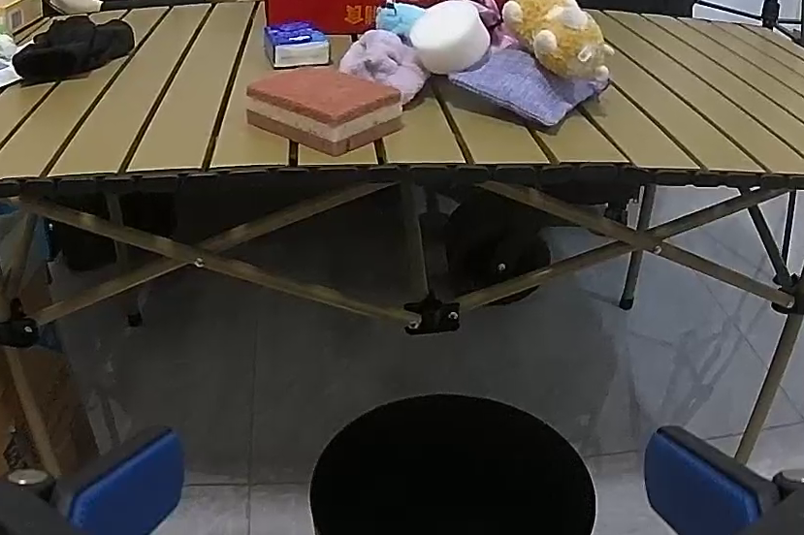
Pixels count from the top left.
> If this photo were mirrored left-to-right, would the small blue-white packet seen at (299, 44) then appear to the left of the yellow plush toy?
No
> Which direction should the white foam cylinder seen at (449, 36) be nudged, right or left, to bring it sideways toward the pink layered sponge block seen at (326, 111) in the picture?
Left
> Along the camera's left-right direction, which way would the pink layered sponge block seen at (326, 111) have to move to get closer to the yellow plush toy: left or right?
Right
